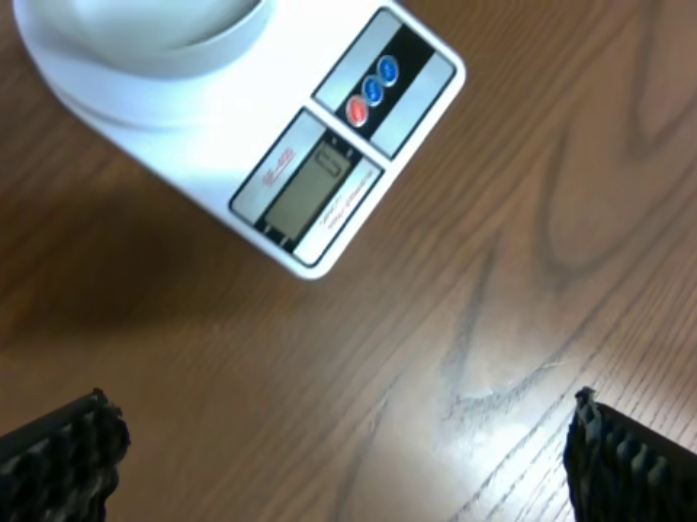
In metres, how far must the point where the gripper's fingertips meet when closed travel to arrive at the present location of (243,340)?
0.17

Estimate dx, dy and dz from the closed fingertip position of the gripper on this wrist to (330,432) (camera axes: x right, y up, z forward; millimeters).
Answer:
(-9, -59, 160)

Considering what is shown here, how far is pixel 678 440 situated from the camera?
10.65 inches

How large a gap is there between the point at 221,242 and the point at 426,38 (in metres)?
0.16

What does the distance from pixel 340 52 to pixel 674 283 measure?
0.776ft

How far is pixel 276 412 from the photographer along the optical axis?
25.4cm

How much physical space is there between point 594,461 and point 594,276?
0.21m

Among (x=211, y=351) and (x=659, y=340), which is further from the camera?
(x=659, y=340)

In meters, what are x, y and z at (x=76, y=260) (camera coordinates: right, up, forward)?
(-0.146, 0.000, 0.253)

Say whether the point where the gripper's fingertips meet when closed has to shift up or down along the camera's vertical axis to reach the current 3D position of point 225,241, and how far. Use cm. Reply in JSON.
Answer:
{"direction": "up", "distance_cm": 4.5}

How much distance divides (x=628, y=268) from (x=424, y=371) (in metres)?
0.14

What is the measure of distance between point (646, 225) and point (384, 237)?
0.524 ft

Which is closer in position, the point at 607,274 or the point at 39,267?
the point at 39,267

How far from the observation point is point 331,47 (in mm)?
252

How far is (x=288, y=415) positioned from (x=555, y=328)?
15.9 cm

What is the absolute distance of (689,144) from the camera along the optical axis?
11.33 inches

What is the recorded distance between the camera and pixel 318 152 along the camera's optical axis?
24.9 centimetres

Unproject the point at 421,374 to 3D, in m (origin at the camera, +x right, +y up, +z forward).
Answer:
(0.041, -0.063, 0.262)

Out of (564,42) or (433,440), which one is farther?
(564,42)

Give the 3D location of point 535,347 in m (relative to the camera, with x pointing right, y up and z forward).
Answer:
(0.107, -0.049, 0.269)

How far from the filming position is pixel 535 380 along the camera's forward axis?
267 mm

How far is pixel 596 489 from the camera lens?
86 millimetres

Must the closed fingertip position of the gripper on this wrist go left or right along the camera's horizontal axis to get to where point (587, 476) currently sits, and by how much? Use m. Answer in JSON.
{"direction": "right", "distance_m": 0.046}

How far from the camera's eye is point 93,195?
0.26m

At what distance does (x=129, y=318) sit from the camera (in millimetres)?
252
